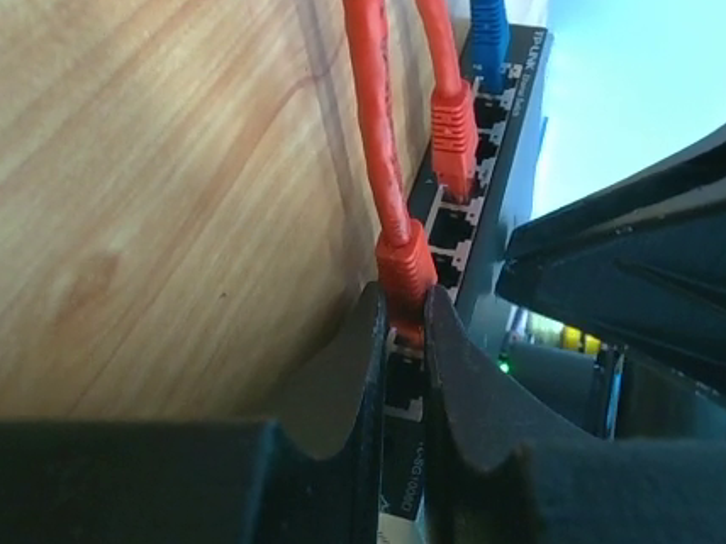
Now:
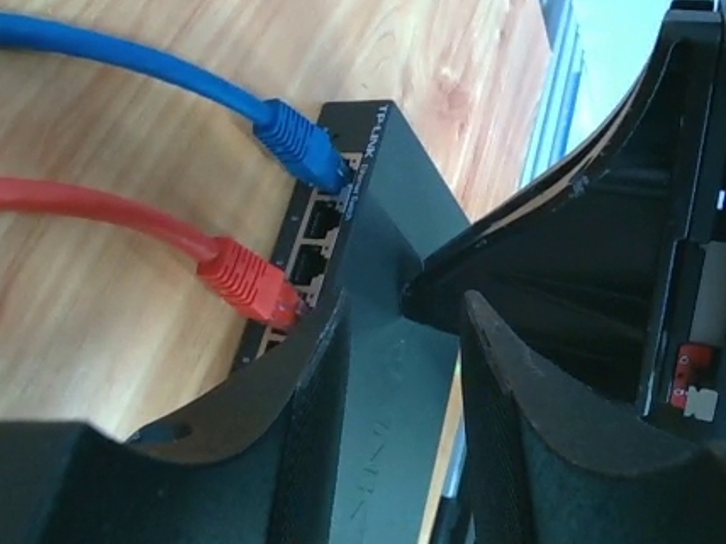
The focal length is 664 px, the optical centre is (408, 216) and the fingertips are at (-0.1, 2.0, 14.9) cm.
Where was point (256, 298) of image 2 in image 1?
[466, 150]
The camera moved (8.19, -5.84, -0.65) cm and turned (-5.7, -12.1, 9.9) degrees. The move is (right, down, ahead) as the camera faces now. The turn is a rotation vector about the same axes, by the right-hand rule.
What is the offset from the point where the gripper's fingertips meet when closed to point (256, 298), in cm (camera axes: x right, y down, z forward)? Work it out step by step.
Match in image 1: (466, 150)
Lens distortion: small
With the camera's turn undone = (466, 150) rotated by (5.7, 12.1, -9.9) degrees = (595, 56)
Disparity in x = 595 - 256 = 339 px
Pixels from centre = 595 - 408 = 187 px
Depth = (focal length * move right - pixels from centre * move ahead) / disparity = (664 * 8.19 - 187 * (-0.65)) / 339 = (5438.16 - (-121.55)) / 339 = 5559.71 / 339 = 16.4 cm
Right of the camera = (x - centre x) * depth / focal length = (256 - 408) * 16.4 / 664 = -3.8 cm
Down from the camera = (y - centre y) * depth / focal length = (298 - 216) * 16.4 / 664 = 2.0 cm
Offset = (right, down, depth) - fingertips = (-3.8, 2.0, 16.4) - (-0.1, 2.0, 14.9) = (-3.7, 0.0, 1.5) cm
Between the fingers? maybe
